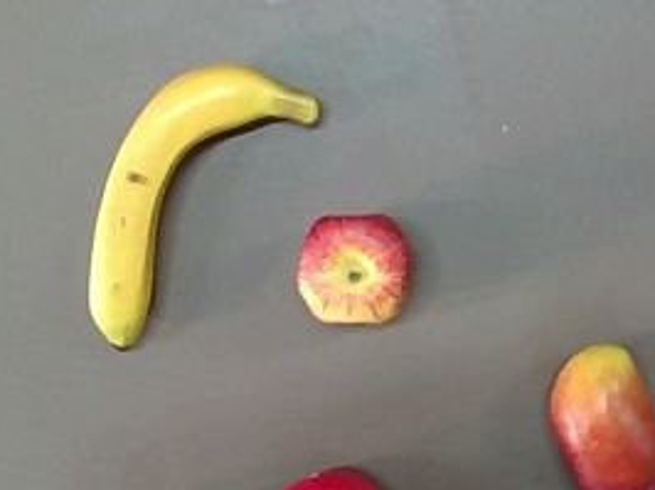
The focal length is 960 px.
Camera distance of pixel (156, 148)? Answer in a sentence.
Answer:
The distance from the camera to pixel (156, 148) is 56 centimetres.
Camera distance of pixel (11, 121)? Answer in a sentence.
Answer:
The distance from the camera to pixel (11, 121) is 61 centimetres.
Camera distance of pixel (614, 252)? Answer in a sentence.
Answer:
The distance from the camera to pixel (614, 252) is 57 centimetres.
Camera distance of pixel (281, 456)? Answer in a sentence.
Answer:
The distance from the camera to pixel (281, 456) is 61 centimetres.
Camera distance of pixel (570, 20)? Answer in a sentence.
Answer:
The distance from the camera to pixel (570, 20) is 56 centimetres.
